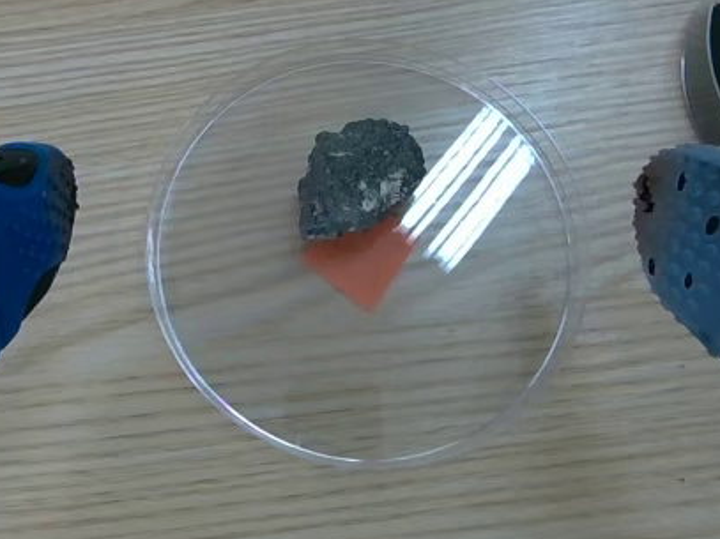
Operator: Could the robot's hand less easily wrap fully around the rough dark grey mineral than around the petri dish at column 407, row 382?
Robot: No.
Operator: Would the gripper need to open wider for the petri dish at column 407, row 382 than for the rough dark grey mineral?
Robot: Yes.
